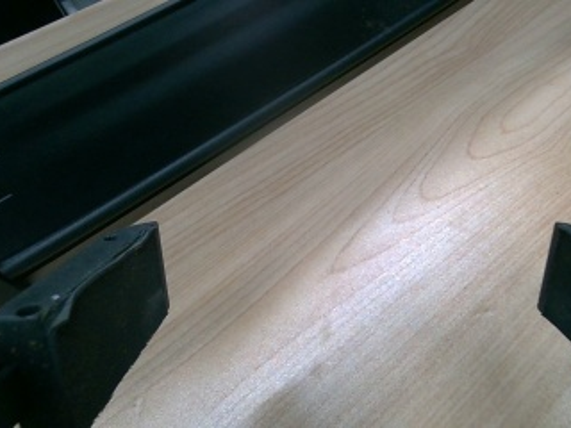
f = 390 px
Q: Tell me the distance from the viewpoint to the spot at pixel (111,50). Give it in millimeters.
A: 362
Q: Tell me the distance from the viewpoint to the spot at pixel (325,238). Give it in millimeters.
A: 193
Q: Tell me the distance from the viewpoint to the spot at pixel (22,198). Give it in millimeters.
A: 243
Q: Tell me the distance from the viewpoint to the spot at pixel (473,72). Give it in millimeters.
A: 252
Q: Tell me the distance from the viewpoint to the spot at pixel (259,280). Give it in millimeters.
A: 187
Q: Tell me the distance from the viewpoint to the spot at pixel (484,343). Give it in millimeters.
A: 142
